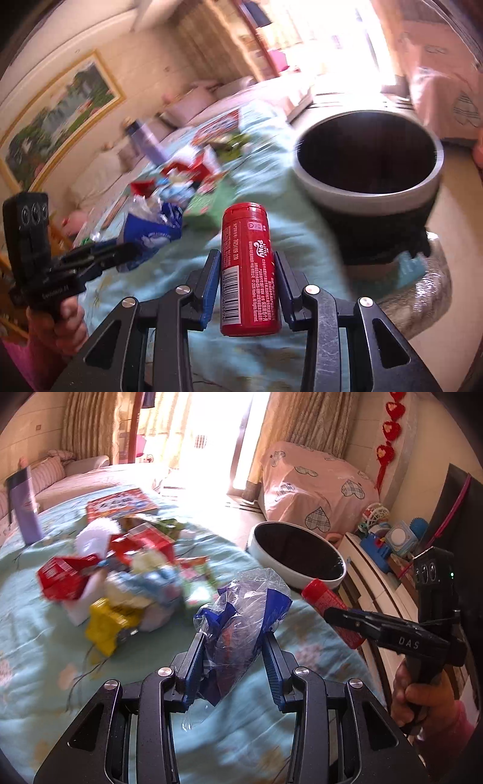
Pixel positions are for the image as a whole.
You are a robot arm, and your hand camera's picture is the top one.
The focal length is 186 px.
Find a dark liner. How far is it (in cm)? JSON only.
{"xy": [368, 162], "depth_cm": 25.5}
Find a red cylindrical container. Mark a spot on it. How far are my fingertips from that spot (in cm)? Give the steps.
Where the fingertips would meet: at (246, 258), depth ≈ 12.9 cm
Red cylindrical container: at (249, 271), depth ≈ 9.4 cm
Forward = object depth - fingertip depth = 9.4 - 12.9 = -3.5 cm
Right of the fingertips ≈ 0.1 cm
Down from the fingertips ≈ -0.3 cm
Distance = √(forward² + right² + down²) = √((-3.5)² + 0.1² + (-0.3)²) = 3.5 cm
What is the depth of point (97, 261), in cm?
12.8
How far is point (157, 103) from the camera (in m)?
2.173
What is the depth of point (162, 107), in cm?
224.3
